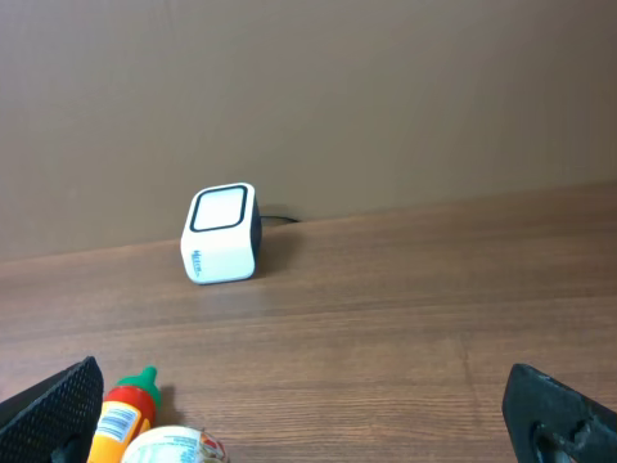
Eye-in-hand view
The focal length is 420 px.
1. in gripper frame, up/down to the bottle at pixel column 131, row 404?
Just 0.174 m down.
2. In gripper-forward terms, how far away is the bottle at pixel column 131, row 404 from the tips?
Approx. 0.153 m.
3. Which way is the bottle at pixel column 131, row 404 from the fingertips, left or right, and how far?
From here, 0.128 m left.
